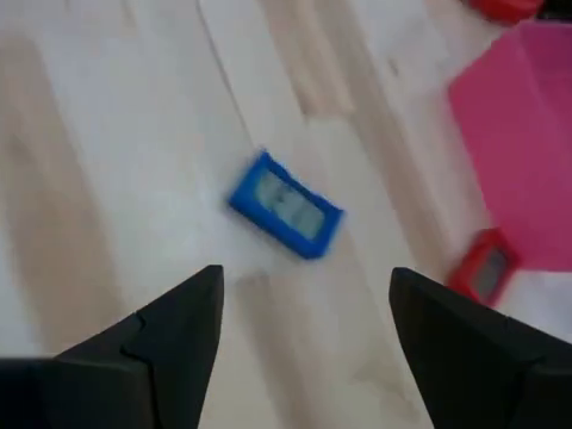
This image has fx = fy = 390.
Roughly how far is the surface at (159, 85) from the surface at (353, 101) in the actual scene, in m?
0.133 meters
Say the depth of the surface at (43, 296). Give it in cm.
16.1 centimeters
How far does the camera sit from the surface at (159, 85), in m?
0.210 meters
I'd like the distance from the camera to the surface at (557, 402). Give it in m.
0.053 meters
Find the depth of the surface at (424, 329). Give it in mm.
87 millimeters
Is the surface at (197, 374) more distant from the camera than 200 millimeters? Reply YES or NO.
NO
